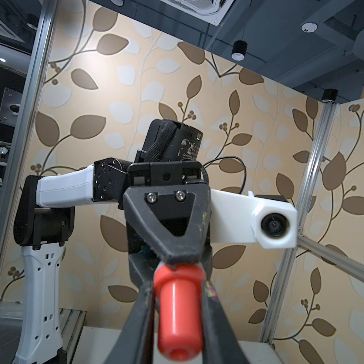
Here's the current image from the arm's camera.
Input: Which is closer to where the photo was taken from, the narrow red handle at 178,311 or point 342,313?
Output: narrow red handle at 178,311
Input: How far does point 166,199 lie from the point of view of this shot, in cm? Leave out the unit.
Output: 15.9
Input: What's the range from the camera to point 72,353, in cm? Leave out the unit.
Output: 58.7
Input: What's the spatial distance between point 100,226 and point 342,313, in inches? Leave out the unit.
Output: 32.0
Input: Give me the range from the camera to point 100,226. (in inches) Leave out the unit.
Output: 28.5
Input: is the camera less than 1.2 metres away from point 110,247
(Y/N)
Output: Y
